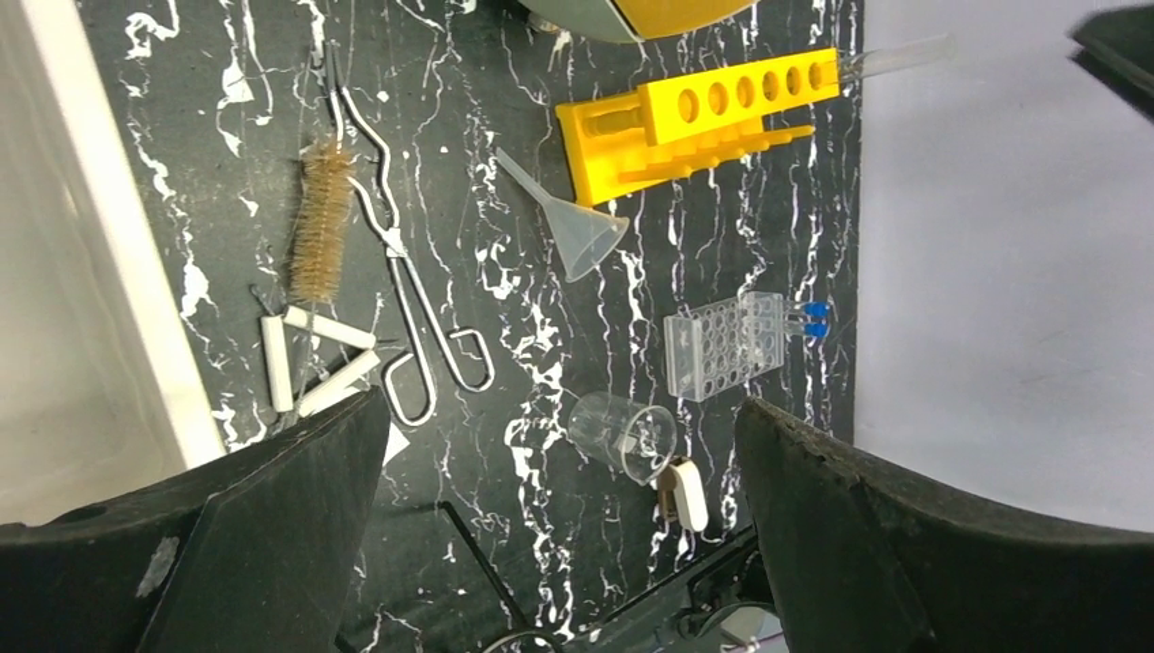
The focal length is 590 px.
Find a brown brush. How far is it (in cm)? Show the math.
Location: (323, 218)
Endpoints: (311, 304), (332, 138)
Size in pixels = √((332 - 311)² + (304 - 138)²) = 167 px
Physical size ≈ 9.3 cm
Distance = focal length · physical size / size in pixels = 590 · 9.3 / 167 = 32.9 cm
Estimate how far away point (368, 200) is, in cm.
35.3
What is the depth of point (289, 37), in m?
0.319
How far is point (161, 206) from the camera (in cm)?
29.3
